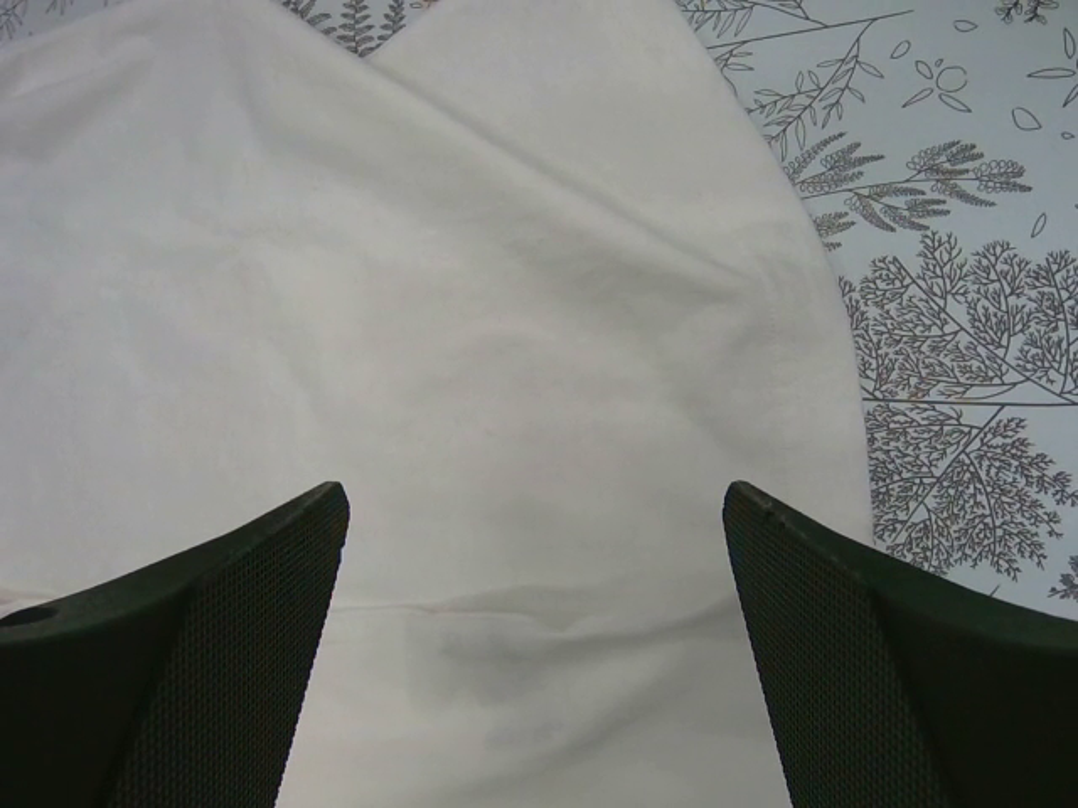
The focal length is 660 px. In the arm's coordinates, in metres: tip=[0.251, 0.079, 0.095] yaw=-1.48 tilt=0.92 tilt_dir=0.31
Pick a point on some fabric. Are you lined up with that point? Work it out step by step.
Fabric: at (480, 278)
Where the gripper would land if it went straight down: (604, 469)
Error right in the picture ~ -0.045 m
Error up in the picture ~ 0.068 m
Picture right, in the arm's axes = (cos(yaw), sin(yaw)) = (cos(-1.48), sin(-1.48)) = (0.091, -0.996)
Picture up, in the arm's axes = (-sin(yaw), cos(yaw)) = (0.996, 0.091)
Move = error right * picture right + error up * picture up = -0.045 * (0.091, -0.996) + 0.068 * (0.996, 0.091) = (0.064, 0.051) m
Goal = tip + move = (0.251, 0.079) + (0.064, 0.051) = (0.315, 0.130) m
Length of the move = sqrt(0.064**2 + 0.051**2) = 0.082 m
Lined up (within 0.02 m)? 0.082 >= 0.02, so no
